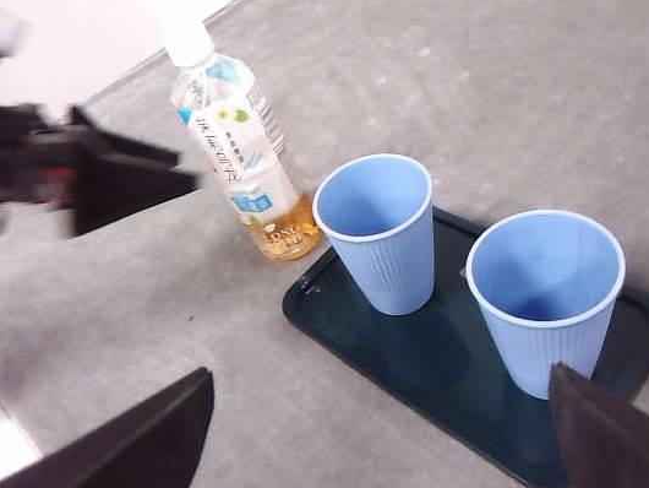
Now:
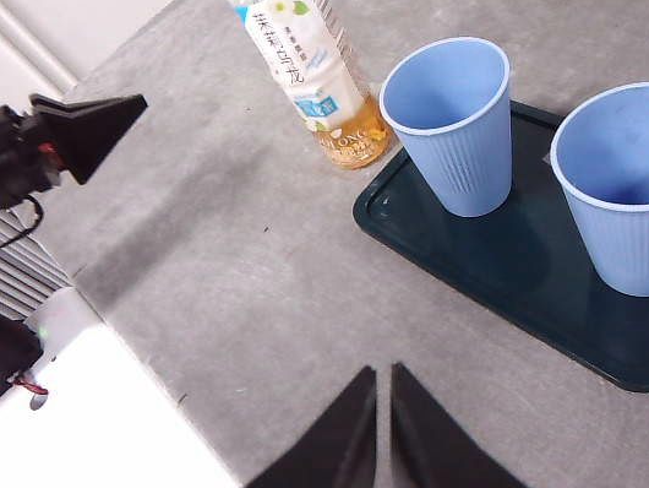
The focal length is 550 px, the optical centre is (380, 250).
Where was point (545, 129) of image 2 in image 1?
[465, 237]
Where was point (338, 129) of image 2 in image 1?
[272, 224]
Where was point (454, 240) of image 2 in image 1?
[379, 338]
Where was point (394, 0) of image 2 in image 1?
[332, 105]
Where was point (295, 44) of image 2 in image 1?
[234, 148]
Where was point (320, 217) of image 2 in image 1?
[248, 308]
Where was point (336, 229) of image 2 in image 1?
[263, 321]
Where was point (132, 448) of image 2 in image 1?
out of view
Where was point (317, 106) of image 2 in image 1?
[252, 202]
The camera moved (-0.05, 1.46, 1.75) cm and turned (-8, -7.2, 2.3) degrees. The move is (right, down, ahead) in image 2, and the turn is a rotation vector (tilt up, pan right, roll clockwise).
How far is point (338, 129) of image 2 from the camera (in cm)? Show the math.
Match in image 1: (272, 224)
Lens distortion: small
With the camera's turn undone = (272, 224) rotated by (8, 7.2, -2.3) degrees = (339, 150)
Shift in y = 150 − 129 = 21 px
Pixels from centre = 150 − 250 = -100 px
Depth = (focal length × move down − pixels from centre × move ahead) / shift = (550 × 1.46 − (-100) × 1.75) / 21 = (803 − (-175)) / 21 = 978 / 21 = 46.6 cm
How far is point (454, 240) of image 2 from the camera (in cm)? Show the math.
Match in image 1: (379, 338)
Lens distortion: small
With the camera's turn undone = (379, 338) rotated by (8, 7.2, -2.3) degrees = (450, 259)
Shift in y = 259 − 240 = 19 px
Pixels from centre = 259 − 250 = 9 px
Depth = (focal length × move down − pixels from centre × move ahead) / shift = (550 × 1.46 − 9 × 1.75) / 19 = (803 − 15.75) / 19 = 787.25 / 19 = 41.4 cm
